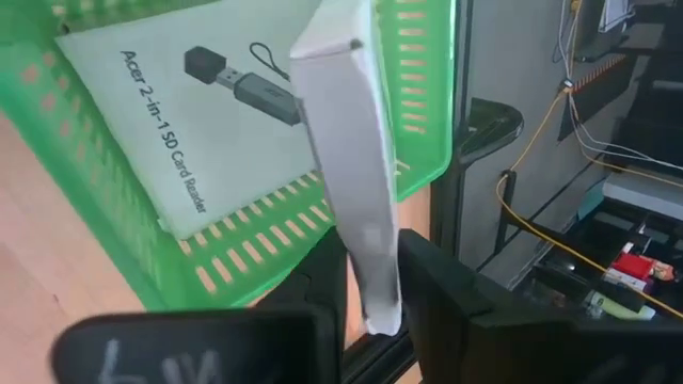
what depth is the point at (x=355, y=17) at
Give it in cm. 6.5 cm
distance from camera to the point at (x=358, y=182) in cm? 7.1 cm
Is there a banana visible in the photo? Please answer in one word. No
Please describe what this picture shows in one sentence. A dark gripper holds a slim white box above a green plastic basket containing a package labelled as an Acer 2-in-1 SD card reader, with cables and assorted items in the background.
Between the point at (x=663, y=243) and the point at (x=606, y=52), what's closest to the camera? the point at (x=606, y=52)
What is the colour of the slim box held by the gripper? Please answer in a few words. White or pale grey
